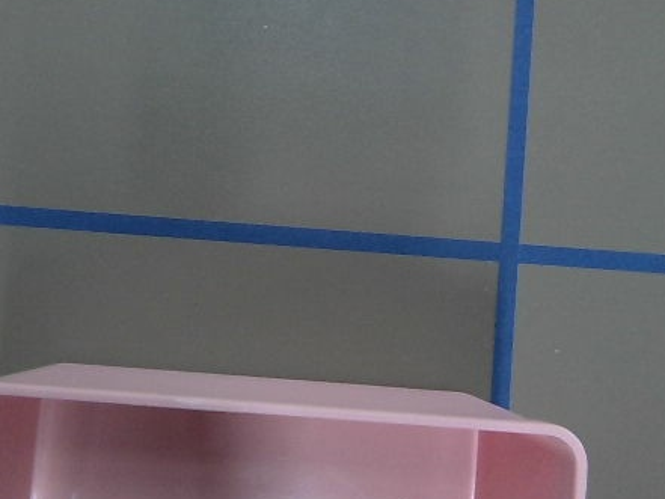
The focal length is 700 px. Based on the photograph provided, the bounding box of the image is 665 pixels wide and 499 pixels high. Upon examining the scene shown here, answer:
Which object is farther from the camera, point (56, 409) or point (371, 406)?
point (56, 409)

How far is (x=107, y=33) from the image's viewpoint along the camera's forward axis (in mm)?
356

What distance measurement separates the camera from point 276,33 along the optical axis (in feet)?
1.187

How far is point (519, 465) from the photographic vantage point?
0.322 metres

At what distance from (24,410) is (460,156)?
0.252 metres

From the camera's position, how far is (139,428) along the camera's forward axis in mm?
355

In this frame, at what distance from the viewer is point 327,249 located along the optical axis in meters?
0.365

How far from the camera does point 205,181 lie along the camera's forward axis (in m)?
0.360

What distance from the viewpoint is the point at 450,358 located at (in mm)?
370

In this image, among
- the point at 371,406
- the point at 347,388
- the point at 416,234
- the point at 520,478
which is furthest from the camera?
the point at 416,234

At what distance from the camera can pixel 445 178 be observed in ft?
1.209

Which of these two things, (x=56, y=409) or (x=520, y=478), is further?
(x=56, y=409)

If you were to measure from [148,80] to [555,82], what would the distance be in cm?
21.6

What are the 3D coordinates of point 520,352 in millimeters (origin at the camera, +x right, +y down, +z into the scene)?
(98, 53, 372)

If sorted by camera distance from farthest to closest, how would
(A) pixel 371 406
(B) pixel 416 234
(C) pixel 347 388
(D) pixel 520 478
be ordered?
(B) pixel 416 234 → (C) pixel 347 388 → (D) pixel 520 478 → (A) pixel 371 406

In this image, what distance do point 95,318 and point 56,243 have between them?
0.144 feet

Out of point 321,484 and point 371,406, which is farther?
point 321,484

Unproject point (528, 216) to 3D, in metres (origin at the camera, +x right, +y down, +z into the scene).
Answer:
(0.103, -0.018, 0.372)

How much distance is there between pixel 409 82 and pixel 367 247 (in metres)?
0.091

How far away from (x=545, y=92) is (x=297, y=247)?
0.511ft

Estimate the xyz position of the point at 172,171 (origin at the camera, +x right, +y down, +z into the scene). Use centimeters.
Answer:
(-8.3, -4.1, 35.9)

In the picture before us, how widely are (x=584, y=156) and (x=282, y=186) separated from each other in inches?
6.33

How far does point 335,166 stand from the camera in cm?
36.5
